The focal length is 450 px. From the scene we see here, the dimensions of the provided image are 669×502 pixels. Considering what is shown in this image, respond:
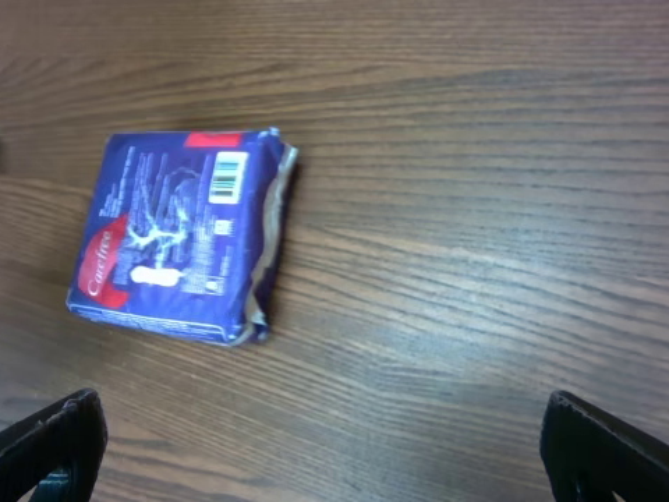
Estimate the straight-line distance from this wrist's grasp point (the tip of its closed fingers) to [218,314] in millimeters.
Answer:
166

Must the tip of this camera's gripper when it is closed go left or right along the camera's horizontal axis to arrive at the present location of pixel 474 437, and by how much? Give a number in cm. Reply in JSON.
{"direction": "right", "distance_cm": 8.0}

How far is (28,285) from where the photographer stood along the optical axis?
369 millimetres

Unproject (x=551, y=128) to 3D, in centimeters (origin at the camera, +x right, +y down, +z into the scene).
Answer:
(13.0, -7.4, 27.4)

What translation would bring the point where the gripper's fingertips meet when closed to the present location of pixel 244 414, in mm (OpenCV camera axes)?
(-55, 72, 197)

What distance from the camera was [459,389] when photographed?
0.849ft

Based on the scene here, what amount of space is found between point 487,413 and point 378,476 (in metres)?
0.072

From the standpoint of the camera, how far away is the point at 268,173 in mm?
268

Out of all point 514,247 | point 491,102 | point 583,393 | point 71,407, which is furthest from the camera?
point 491,102

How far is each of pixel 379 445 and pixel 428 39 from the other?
0.869 ft

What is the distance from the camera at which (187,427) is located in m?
0.301

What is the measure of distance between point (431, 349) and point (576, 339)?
77 mm

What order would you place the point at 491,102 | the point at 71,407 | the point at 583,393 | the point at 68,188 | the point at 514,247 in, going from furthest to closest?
the point at 68,188
the point at 491,102
the point at 514,247
the point at 583,393
the point at 71,407

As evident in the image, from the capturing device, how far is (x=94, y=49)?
0.406 metres

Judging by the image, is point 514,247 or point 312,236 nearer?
point 514,247

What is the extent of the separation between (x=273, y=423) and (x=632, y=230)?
0.237 m

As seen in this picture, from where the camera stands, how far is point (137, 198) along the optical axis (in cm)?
28.2

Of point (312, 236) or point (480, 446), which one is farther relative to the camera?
point (312, 236)

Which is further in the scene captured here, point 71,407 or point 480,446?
point 480,446

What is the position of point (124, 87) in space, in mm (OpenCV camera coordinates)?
(-182, -142, 384)

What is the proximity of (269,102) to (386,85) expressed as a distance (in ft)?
0.290

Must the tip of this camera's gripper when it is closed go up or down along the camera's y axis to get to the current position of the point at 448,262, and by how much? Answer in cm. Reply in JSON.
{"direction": "up", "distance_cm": 2.7}

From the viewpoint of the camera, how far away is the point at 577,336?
24.7cm

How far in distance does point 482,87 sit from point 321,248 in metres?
0.147

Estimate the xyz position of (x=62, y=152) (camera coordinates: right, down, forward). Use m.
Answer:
(-0.241, -0.087, 0.389)

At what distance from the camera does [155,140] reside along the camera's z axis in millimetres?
290

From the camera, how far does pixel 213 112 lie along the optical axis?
350mm
